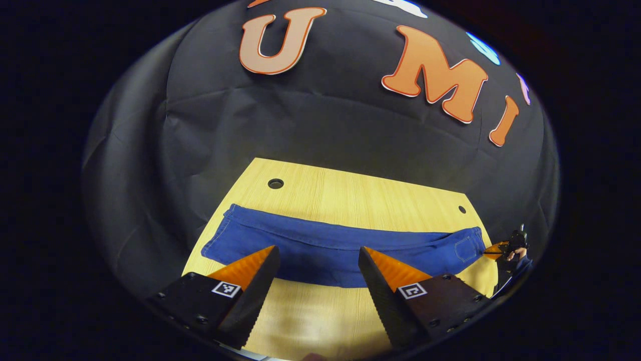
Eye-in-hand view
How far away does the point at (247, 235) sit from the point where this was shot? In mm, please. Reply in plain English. Looking through the camera, the point at (247, 235) is about 341 mm away.
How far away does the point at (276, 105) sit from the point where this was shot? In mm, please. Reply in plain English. Looking through the camera, the point at (276, 105) is about 458 mm away.
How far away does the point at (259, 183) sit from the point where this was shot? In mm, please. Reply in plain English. Looking through the camera, the point at (259, 183) is about 517 mm away.
